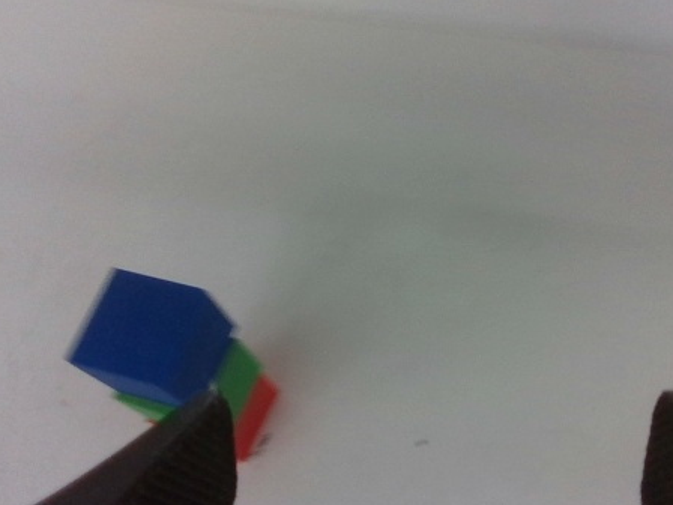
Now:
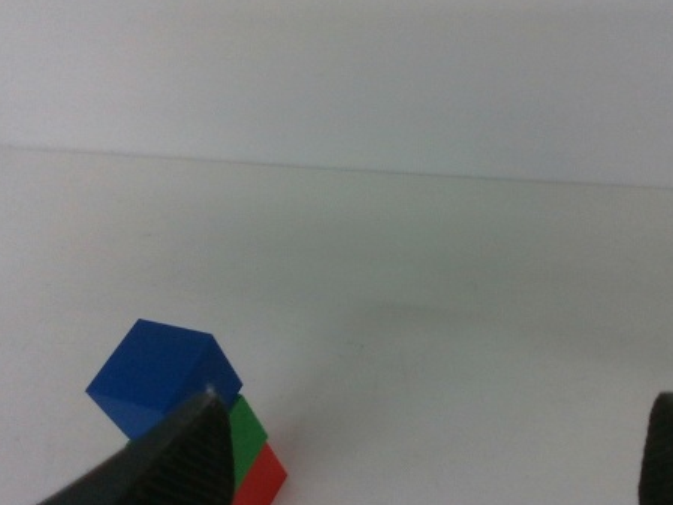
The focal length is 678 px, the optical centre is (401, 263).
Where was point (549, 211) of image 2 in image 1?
[535, 89]
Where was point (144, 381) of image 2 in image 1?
[134, 347]
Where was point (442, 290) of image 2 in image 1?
[424, 184]
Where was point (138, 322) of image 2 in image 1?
[116, 274]
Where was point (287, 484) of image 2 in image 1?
[279, 400]
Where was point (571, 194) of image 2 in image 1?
[559, 69]
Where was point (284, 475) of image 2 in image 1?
[275, 392]
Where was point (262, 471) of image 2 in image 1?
[255, 399]
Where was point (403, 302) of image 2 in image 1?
[383, 198]
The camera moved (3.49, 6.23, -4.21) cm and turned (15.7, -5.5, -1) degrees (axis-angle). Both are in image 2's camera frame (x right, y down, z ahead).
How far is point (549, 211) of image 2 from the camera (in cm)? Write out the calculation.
Match in image 1: (535, 89)
Lens distortion: small
Corrected for the turn = (535, 89) rotated by (-15.7, 5.5, 1) degrees = (601, 280)
Disparity in y = 280 − 211 = 69 px
Pixels from centre = 280 − 263 = 17 px
Depth = (focal length × move down − pixels from centre × move ahead) / disparity = (678 × 6.23 − 17 × (-4.21)) / 69 = (4223.94 − (-71.57)) / 69 = 4295.51 / 69 = 62.3 cm
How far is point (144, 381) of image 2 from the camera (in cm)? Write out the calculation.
Match in image 1: (134, 347)
Lens distortion: small
Corrected for the turn = (134, 347) rotated by (-15.7, 5.5, 1) degrees = (187, 537)
Disparity in y = 537 − 381 = 156 px
Pixels from centre = 537 − 263 = 274 px
Depth = (focal length × move down − pixels from centre × move ahead) / disparity = (678 × 6.23 − 274 × (-4.21)) / 156 = (4223.94 − (-1153.54)) / 156 = 5377.48 / 156 = 34.5 cm
